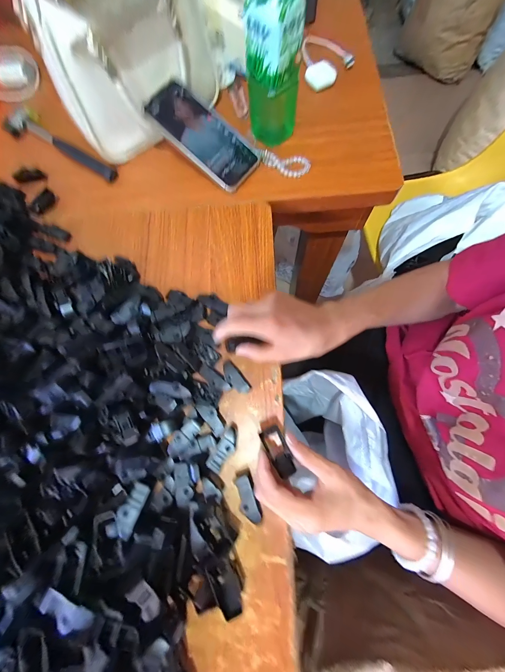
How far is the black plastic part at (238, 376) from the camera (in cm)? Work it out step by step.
Opposite edges: (223, 362), (247, 393)
True size parallel to the image plane: about 4.7 cm
Size in the image = sqrt((247 - 223)^2 + (393 - 362)^2) = 39 px
Focal length: about 250 px
Depth = focal length * true size / size in the image = 250 * 4.7 / 39 = 30.1 cm
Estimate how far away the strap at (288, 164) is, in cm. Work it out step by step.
Opposite edges: (260, 159), (310, 169)
True size parallel to the image plane: about 8.0 cm
Size in the image = sqrt((310 - 260)^2 + (169 - 159)^2) = 51 px
Depth = focal length * true size / size in the image = 250 * 8.0 / 51 = 39.2 cm
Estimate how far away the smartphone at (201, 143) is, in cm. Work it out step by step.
Opposite edges: (154, 94), (247, 177)
True size parallel to the image plane: about 18.9 cm
Size in the image = sqrt((247 - 154)^2 + (177 - 94)^2) = 125 px
Depth = focal length * true size / size in the image = 250 * 18.9 / 125 = 37.8 cm
